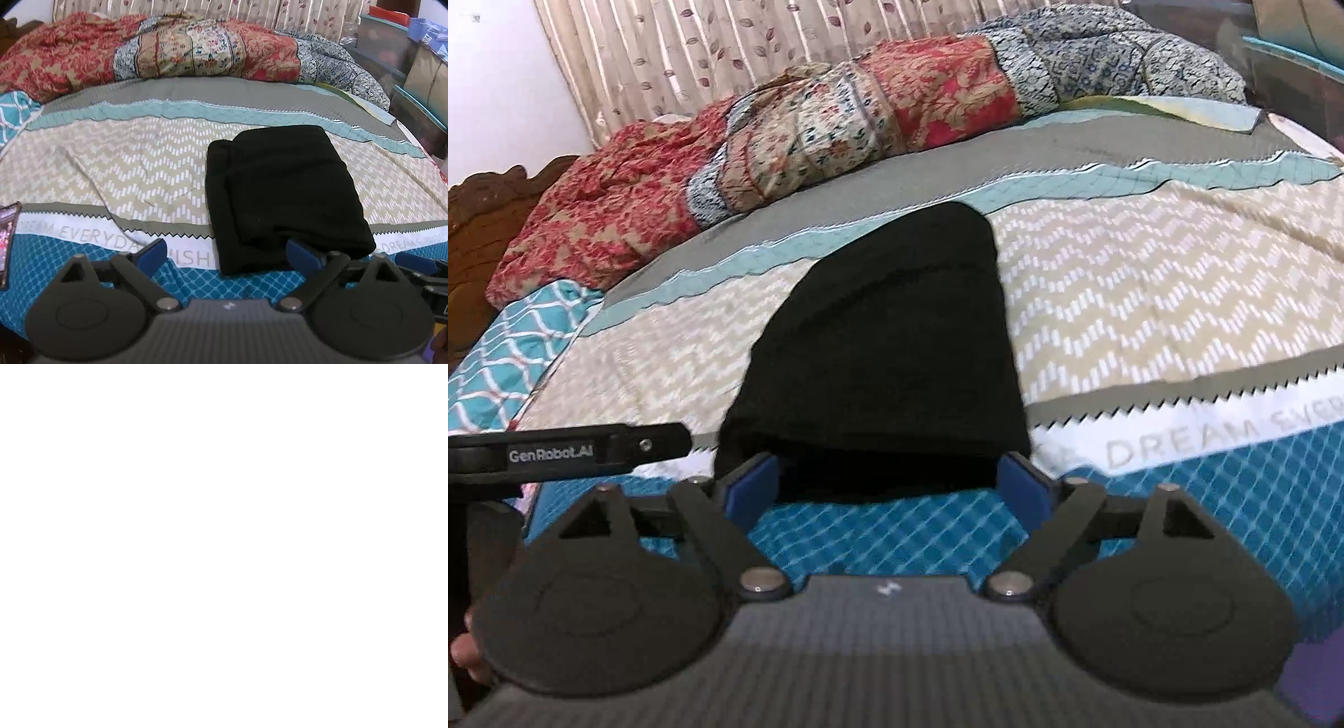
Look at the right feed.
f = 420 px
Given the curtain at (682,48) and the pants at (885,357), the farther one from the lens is the curtain.
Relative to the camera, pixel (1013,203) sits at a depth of 42.6 centimeters.
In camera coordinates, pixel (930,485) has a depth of 22.1 centimeters.
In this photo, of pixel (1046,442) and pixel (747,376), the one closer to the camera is pixel (1046,442).
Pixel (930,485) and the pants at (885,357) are 7.6 centimeters apart.
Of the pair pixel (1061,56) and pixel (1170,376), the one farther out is pixel (1061,56).
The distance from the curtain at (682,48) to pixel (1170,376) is 158.9 centimeters.
